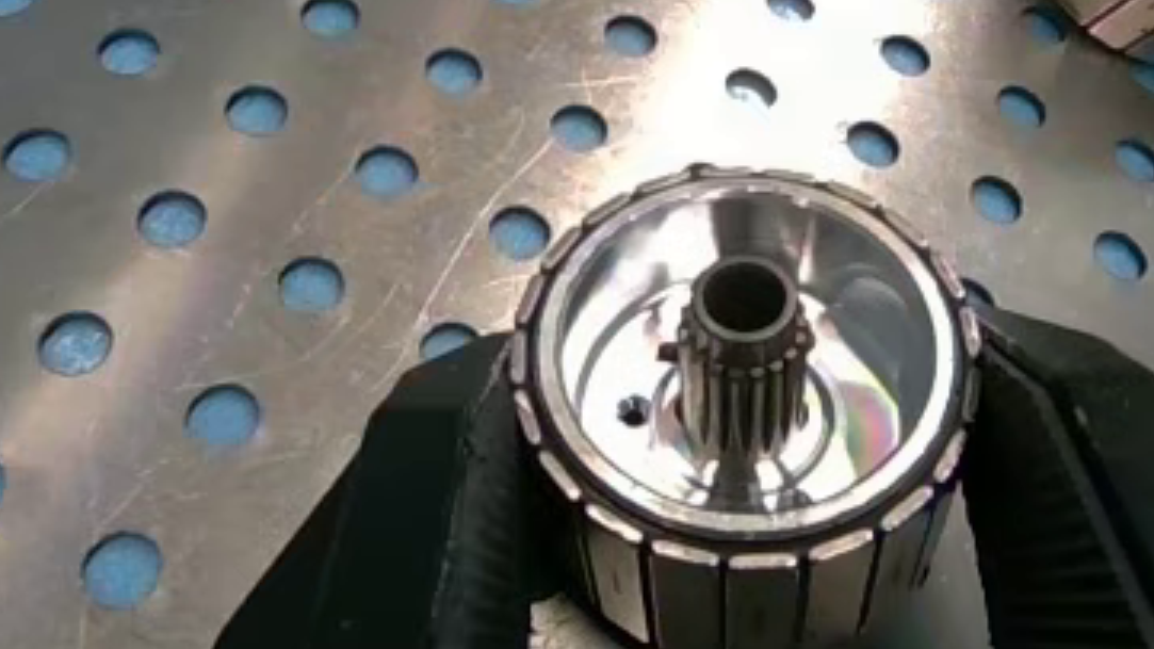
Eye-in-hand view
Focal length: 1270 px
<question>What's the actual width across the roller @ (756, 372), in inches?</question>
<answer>~1.5 in.</answer>
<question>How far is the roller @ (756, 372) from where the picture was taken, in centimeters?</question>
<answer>~9.5 cm.</answer>
